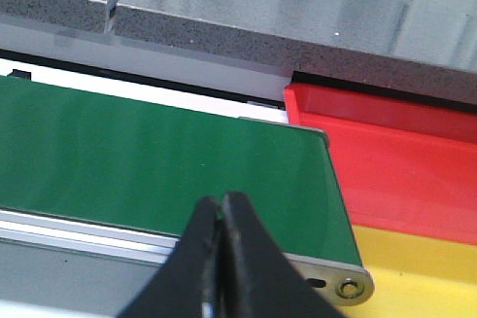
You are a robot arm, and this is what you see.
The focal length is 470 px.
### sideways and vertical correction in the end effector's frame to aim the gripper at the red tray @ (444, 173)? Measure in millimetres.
In the gripper frame, pointing the fingers straight at the red tray @ (444, 173) calls for a shift of 233 millimetres right and 172 millimetres down.

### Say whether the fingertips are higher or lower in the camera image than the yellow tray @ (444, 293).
In the camera image, the fingertips appear higher than the yellow tray @ (444, 293).

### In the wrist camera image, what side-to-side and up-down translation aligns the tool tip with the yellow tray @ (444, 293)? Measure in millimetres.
Move the gripper 160 millimetres right and 177 millimetres down.

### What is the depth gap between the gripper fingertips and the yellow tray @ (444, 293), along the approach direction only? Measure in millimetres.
Roughly 173 millimetres ahead of the tips.

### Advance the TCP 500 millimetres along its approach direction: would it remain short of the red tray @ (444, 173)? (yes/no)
No

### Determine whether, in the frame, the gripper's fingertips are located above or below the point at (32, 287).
The gripper's fingertips appear above the point at (32, 287) in the frame.

